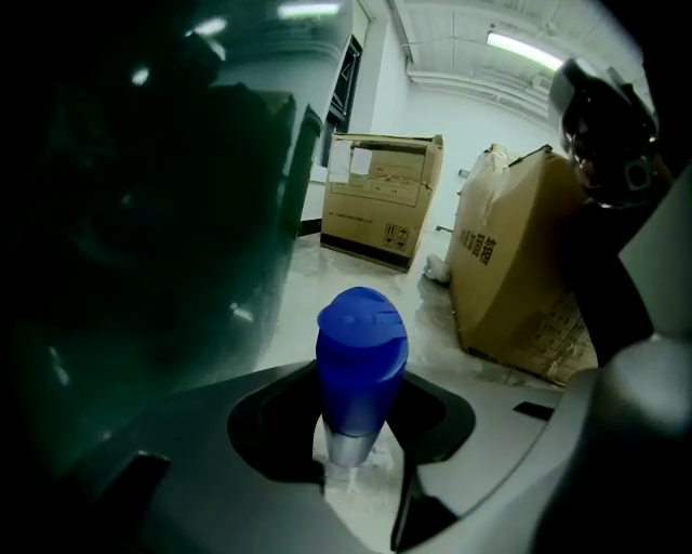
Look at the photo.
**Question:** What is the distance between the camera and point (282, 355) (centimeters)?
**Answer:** 27.4 cm

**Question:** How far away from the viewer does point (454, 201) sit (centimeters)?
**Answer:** 230.2 cm

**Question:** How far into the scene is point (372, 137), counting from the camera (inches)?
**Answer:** 20.8 in

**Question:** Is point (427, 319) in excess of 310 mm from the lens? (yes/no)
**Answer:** Yes

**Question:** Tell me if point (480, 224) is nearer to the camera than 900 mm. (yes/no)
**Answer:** Yes

